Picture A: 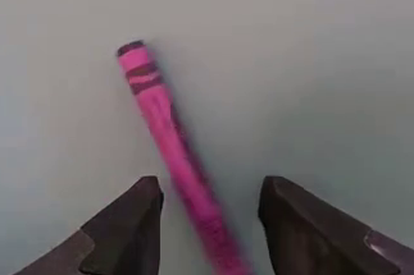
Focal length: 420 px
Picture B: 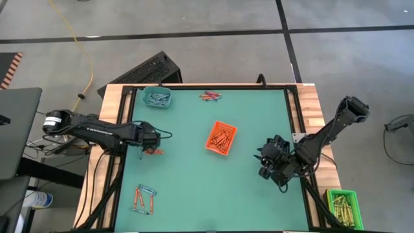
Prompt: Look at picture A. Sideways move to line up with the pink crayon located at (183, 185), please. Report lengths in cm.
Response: Left 0.8 centimetres

